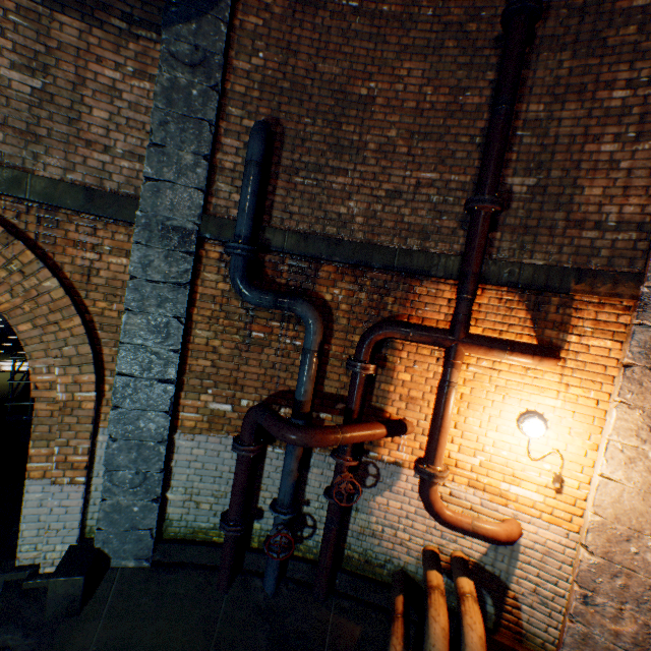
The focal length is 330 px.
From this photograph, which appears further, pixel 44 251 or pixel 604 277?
pixel 44 251

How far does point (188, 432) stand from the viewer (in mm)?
4246

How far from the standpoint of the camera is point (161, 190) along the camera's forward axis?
374 cm

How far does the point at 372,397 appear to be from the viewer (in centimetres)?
420

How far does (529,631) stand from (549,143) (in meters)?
5.48

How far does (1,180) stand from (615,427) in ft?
21.8

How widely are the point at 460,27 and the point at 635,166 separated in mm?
2532

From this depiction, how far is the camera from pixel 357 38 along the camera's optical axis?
4.02 m

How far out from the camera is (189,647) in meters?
3.56

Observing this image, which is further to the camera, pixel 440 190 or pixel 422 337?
pixel 440 190

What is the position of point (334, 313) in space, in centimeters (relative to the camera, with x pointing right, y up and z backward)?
(11, 15, -421)

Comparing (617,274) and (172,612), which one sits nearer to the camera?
(617,274)

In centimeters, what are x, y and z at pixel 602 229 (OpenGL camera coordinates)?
(294, 102, -345)

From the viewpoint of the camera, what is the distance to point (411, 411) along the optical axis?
4.11 meters

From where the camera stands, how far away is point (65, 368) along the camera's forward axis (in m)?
3.71

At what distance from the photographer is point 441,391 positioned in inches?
143

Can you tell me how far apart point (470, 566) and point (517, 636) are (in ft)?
2.67

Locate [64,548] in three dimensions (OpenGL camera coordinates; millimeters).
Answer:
(-3156, -2701, -3938)

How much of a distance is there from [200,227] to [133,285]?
1.03 metres

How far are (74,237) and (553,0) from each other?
19.7 ft

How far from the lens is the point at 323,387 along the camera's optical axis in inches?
168
